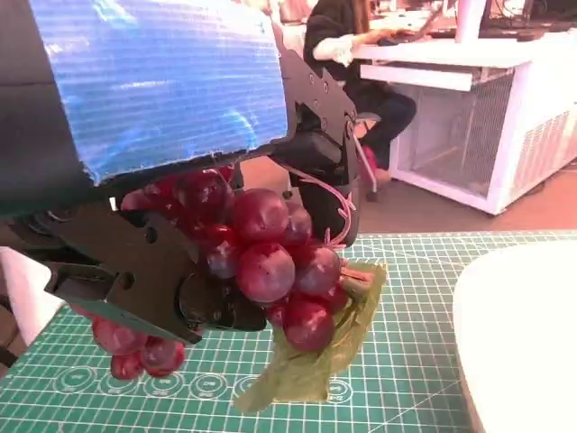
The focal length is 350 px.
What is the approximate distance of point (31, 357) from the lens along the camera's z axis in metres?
0.266

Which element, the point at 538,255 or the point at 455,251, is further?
the point at 455,251

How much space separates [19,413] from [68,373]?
32 mm

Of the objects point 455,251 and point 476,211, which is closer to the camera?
point 455,251

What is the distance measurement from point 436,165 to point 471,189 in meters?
0.188

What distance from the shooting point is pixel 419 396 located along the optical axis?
0.218 meters

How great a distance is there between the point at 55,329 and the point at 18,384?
0.049 meters

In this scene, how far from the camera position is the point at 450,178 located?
162.1 cm

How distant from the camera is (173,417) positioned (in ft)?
0.715

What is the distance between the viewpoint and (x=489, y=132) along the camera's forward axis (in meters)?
1.425

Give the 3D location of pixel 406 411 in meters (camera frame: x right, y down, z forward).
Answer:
(0.071, 0.116, 0.210)

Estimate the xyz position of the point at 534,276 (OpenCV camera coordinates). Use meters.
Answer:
(0.176, 0.041, 0.249)

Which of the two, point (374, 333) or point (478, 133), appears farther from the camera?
point (478, 133)

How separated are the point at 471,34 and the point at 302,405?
1561 mm

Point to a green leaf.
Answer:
(312,360)

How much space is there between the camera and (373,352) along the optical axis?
0.249m

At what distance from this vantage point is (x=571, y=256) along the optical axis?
0.254 meters

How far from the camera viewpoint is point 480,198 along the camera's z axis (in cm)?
155.0
